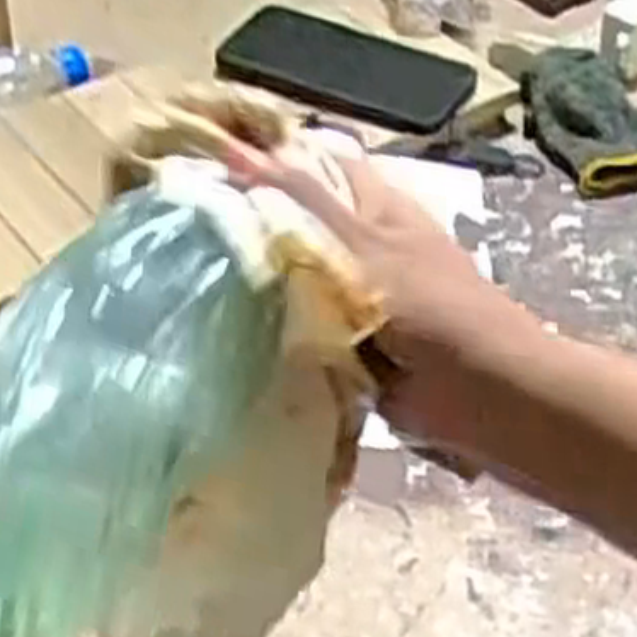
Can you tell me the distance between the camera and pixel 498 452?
0.467 m

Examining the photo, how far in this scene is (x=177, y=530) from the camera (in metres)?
0.497

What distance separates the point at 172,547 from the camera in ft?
1.625

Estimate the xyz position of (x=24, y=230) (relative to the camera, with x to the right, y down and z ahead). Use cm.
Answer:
(-17.9, -5.4, 84.6)

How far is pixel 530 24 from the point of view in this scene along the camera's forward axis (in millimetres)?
1107

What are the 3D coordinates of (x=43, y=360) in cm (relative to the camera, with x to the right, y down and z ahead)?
(-8.4, 1.3, 42.5)

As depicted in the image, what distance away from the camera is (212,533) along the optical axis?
0.491 m

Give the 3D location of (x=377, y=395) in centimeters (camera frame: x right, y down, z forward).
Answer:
(2.1, 2.7, 47.8)

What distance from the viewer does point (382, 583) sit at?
654 millimetres

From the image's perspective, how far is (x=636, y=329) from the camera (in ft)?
2.611

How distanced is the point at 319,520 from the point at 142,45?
2.208 feet

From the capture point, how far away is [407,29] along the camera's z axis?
1030mm

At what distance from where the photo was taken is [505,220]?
89.2 centimetres

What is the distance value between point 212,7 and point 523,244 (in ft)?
1.283

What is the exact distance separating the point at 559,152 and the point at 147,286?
559 mm

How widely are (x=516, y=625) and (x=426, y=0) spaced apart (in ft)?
1.856
